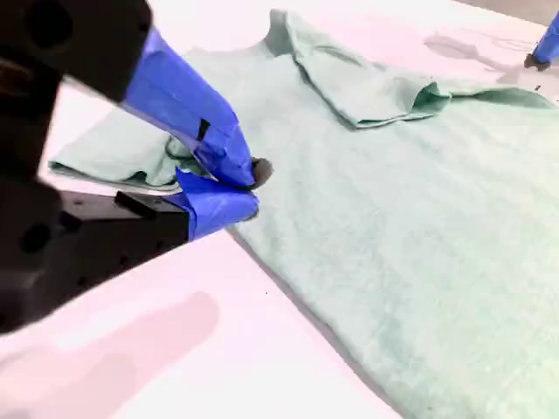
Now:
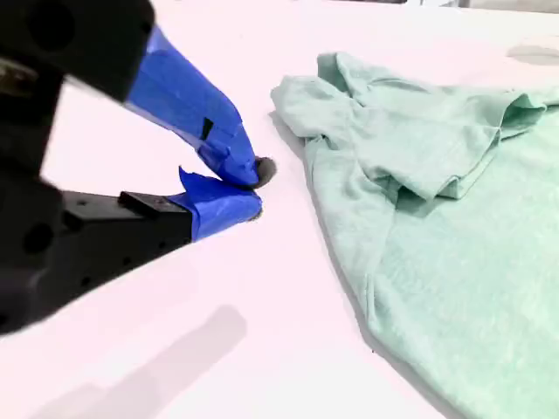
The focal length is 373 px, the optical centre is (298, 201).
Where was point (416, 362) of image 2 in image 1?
[304, 289]
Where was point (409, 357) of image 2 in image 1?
[299, 285]
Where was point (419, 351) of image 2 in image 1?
[308, 280]
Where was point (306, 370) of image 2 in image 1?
[211, 296]
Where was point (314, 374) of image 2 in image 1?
[218, 299]
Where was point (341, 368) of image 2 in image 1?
[242, 294]
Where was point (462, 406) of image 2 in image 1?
[334, 319]
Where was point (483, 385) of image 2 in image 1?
[352, 304]
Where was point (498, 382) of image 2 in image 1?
[363, 303]
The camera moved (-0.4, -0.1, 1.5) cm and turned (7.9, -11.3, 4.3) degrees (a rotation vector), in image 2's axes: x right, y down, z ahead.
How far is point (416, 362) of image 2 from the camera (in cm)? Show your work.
Match in image 1: (304, 289)
Lens distortion: too large to triangulate
Estimated depth ~ 12.9 cm
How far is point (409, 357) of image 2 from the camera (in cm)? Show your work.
Match in image 1: (299, 285)
Lens distortion: too large to triangulate
Estimated depth ~ 13.0 cm
